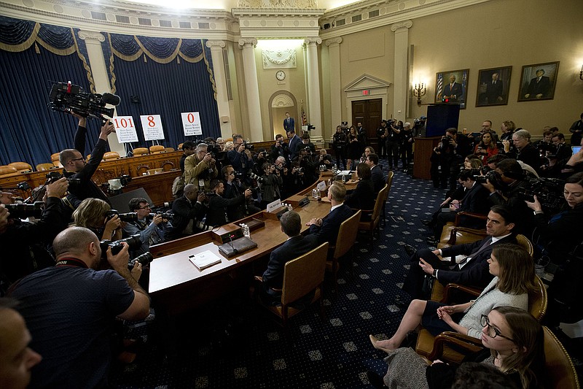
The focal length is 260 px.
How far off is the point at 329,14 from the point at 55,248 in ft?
40.9

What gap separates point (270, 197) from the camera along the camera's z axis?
15.8ft

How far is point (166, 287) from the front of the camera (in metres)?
2.07

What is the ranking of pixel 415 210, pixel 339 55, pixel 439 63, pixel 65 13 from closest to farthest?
pixel 415 210 → pixel 65 13 → pixel 439 63 → pixel 339 55

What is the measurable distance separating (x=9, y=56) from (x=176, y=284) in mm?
9420

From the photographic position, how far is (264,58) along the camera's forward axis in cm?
1146

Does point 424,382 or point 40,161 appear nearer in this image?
point 424,382

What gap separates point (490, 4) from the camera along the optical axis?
26.5ft

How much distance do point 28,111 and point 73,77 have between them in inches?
62.9

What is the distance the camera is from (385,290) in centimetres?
305

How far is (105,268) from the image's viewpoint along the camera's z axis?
8.12ft

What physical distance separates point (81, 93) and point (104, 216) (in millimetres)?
2138

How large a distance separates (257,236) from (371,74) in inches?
394

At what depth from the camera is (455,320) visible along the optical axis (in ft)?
6.38

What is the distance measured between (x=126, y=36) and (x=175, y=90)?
2.14 metres

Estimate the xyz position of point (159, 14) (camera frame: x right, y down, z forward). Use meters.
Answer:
(-4.65, -6.34, 9.27)

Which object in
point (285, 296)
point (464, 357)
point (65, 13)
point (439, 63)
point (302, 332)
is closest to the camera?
point (464, 357)

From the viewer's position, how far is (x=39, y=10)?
23.6 feet

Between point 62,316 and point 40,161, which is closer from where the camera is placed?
point 62,316

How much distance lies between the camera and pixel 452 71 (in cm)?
892

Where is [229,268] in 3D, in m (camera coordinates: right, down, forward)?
(-0.55, 0.66, 2.36)

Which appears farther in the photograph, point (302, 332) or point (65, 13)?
point (65, 13)

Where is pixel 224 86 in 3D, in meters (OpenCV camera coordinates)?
(-2.76, -4.46, 10.84)
